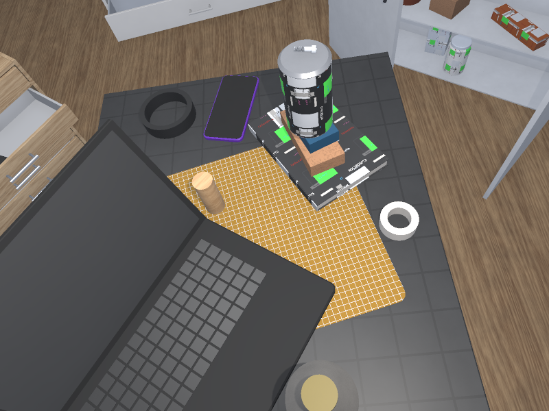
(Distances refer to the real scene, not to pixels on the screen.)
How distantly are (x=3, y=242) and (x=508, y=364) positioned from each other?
1.246 m

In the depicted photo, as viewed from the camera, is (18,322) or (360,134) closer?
(18,322)

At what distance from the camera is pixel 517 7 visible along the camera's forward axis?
1.485 m

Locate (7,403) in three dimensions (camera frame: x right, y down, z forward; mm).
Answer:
(-292, 217, 456)

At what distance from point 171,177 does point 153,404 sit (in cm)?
33.4

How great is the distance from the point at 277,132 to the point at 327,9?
60.75 inches

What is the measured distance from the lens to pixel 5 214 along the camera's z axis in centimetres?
154.5

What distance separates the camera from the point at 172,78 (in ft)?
6.163

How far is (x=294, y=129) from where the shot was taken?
0.584 m

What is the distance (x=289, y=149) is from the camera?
65.0 cm

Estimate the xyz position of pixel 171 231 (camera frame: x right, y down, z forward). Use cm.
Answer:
(-14.2, 3.6, 57.4)

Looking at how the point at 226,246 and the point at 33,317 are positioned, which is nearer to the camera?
the point at 33,317

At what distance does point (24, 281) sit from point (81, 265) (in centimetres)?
6.0

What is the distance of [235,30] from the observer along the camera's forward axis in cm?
197.9

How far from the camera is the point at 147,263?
0.555 m

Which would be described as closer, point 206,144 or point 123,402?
point 123,402

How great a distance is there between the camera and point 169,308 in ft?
1.822
